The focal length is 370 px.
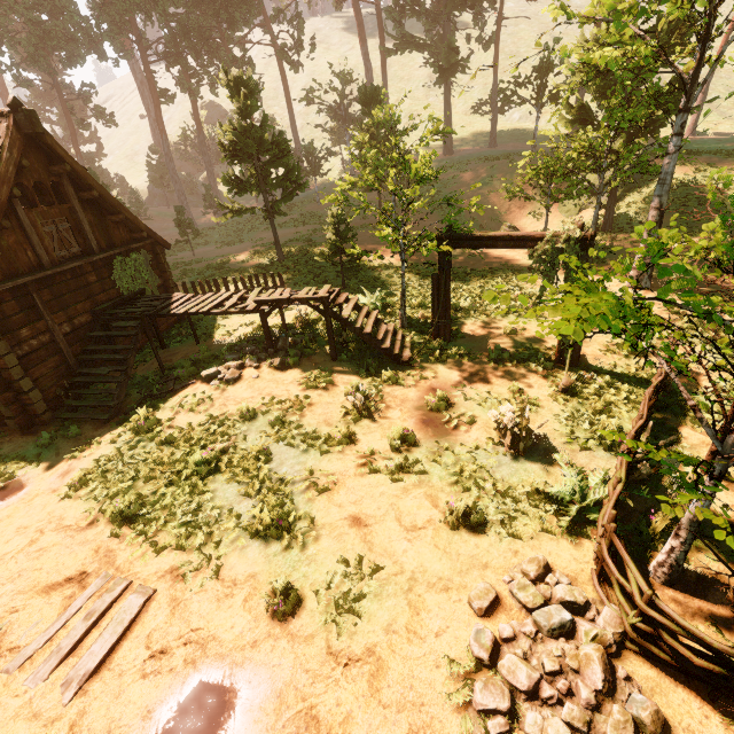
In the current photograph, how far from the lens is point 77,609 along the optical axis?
5492 mm

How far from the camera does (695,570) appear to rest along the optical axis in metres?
5.18

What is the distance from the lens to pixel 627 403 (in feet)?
28.8

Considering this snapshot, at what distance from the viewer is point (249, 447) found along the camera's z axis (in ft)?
27.5

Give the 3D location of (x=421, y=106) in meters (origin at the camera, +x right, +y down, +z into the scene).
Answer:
(7.93, -37.99, 53.44)

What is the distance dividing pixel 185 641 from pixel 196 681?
0.57 meters

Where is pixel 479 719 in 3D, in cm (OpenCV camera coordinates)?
(124, 387, 403)

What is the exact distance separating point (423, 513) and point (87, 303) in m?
12.7

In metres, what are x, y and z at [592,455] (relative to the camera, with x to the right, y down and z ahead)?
(4.50, 1.77, 7.32)

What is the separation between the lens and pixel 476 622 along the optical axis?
487cm

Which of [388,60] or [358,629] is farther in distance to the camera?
[388,60]

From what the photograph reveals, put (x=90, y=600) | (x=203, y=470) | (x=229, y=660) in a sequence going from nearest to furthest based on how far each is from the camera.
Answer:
(x=229, y=660), (x=90, y=600), (x=203, y=470)

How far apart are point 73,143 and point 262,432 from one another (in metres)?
39.2

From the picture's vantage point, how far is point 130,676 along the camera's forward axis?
15.5ft

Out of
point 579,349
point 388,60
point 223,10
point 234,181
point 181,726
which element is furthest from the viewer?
point 388,60

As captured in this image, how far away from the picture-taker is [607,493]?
5797mm

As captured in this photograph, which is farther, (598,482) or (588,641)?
(598,482)

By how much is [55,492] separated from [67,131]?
190 ft

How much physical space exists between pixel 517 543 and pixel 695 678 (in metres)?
2.24

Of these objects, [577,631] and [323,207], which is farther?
[323,207]

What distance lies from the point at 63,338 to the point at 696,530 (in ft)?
50.1

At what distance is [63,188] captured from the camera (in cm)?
1197

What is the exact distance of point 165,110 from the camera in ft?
231
